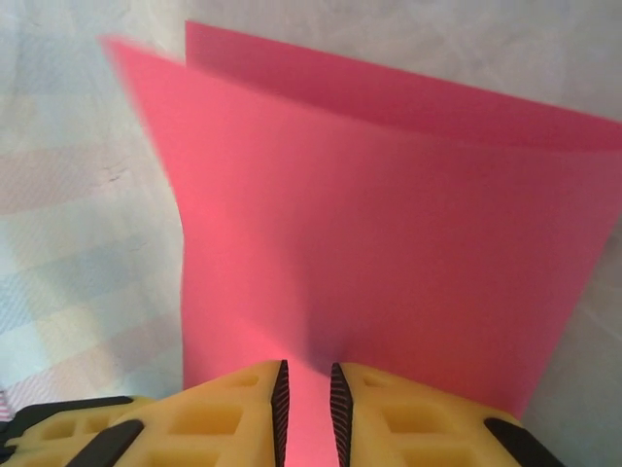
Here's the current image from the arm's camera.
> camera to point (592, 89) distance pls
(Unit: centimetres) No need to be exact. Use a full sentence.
The depth at point (592, 89) is 5 cm.
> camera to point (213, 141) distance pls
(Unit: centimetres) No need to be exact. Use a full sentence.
The depth at point (213, 141) is 9 cm.
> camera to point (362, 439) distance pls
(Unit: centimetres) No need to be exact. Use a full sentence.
The depth at point (362, 439) is 6 cm.
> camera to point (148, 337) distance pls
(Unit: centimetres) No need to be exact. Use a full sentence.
The depth at point (148, 337) is 16 cm.
